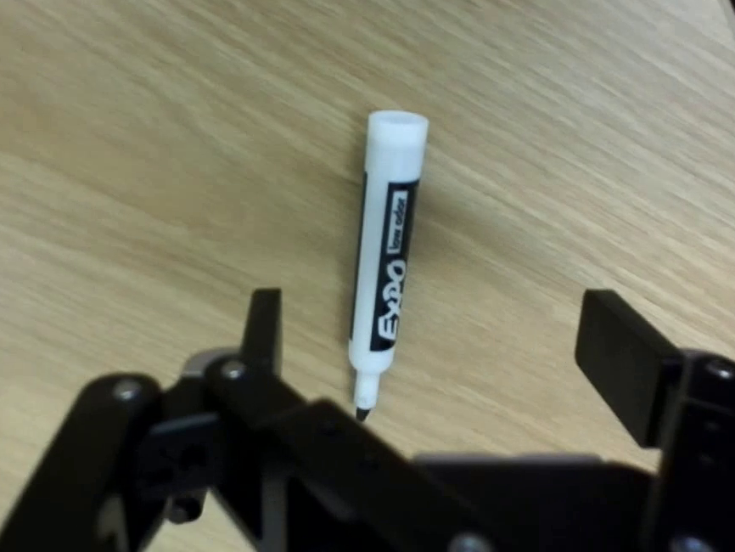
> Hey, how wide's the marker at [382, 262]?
1.7cm
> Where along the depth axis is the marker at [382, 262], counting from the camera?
20.7cm
